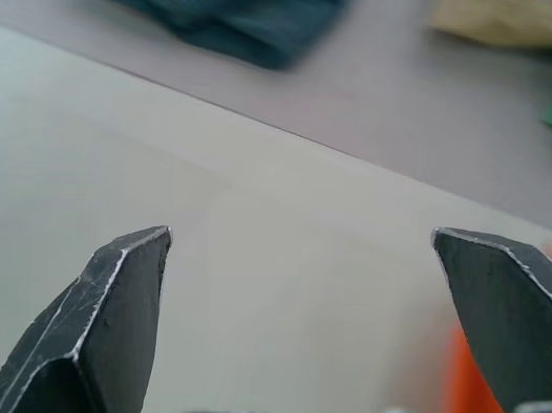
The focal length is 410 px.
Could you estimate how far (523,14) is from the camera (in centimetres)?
32.7

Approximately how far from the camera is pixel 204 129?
0.278 meters

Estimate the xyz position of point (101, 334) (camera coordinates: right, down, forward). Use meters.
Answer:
(-0.027, 0.020, 0.065)

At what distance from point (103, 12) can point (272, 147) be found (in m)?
0.199

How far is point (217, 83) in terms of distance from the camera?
0.982ft

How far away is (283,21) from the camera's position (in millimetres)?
322

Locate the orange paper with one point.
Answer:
[462, 392]

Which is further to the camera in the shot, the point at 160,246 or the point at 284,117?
the point at 284,117

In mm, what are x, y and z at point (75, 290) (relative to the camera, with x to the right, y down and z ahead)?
(-33, 14, 68)

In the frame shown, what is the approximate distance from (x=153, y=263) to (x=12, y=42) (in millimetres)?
318

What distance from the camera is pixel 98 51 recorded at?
12.25 inches

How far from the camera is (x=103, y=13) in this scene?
1.099 ft

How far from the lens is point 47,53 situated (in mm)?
308

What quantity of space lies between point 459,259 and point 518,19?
0.333 m

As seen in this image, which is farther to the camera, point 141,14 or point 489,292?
point 141,14

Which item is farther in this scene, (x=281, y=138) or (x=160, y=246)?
(x=281, y=138)

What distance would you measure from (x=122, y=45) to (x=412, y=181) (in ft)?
0.796

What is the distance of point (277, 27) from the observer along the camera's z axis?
32.0 cm
